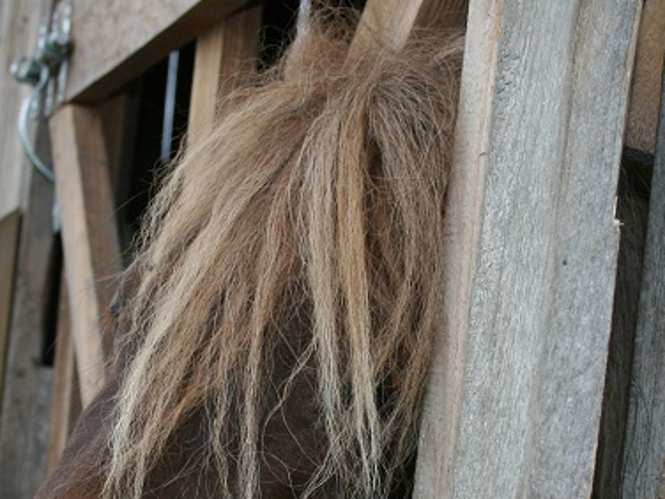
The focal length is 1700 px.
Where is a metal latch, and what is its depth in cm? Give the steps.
Pixel: (43, 84)
Edge pixels: (32, 165), (66, 13)
Span in the image = √((66 - 32)² + (165 - 13)²) = 156 px
Actual span ≈ 19.3 cm
Depth = focal length · actual span / span in the image = 1700 · 19.3 / 156 = 210.3 cm
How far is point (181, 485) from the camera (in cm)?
135.9
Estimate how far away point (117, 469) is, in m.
1.352
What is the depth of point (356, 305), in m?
1.343
